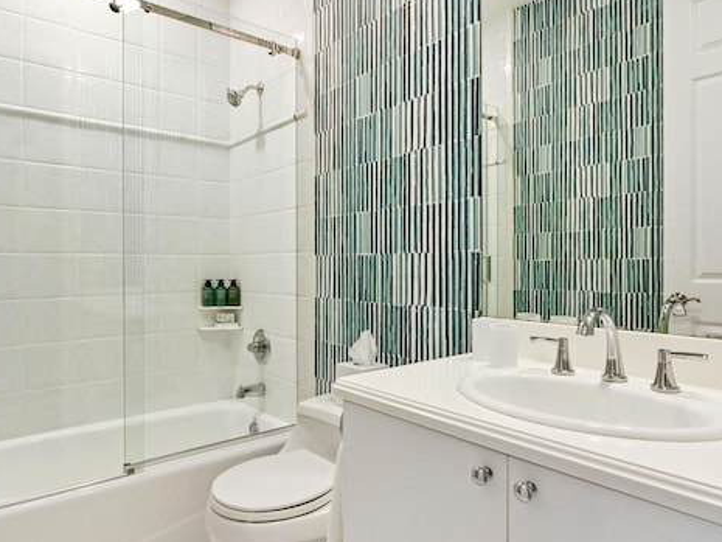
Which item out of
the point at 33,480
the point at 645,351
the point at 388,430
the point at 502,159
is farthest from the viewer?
the point at 33,480

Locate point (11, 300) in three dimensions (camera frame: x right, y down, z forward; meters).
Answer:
(-1.38, 0.12, 1.88)

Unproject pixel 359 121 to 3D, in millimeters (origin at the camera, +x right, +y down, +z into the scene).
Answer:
(-10, -561, 1913)

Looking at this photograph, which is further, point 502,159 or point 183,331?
point 183,331

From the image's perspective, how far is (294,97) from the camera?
222 cm

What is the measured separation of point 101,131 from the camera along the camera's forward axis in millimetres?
1977

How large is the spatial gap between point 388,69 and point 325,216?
0.61 m

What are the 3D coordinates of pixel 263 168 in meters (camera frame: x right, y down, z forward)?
(-0.46, -0.47, 2.30)

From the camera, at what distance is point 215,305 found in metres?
2.28

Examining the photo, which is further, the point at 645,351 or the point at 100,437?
the point at 100,437

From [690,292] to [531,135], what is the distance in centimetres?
55

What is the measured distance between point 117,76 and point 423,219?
4.56ft

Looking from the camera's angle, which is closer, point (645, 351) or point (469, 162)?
point (645, 351)

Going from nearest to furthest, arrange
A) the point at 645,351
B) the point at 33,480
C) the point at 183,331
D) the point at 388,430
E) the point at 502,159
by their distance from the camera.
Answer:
the point at 388,430 → the point at 645,351 → the point at 502,159 → the point at 33,480 → the point at 183,331

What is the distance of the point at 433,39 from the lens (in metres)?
1.63

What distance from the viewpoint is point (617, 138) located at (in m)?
1.20

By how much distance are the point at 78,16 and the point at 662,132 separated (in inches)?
82.3

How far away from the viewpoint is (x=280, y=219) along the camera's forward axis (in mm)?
2247

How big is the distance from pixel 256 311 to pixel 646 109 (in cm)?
170

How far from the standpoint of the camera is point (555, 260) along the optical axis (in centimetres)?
134

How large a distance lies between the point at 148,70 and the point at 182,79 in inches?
5.7

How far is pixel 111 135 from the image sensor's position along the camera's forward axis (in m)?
1.99

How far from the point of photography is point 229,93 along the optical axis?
2.27m
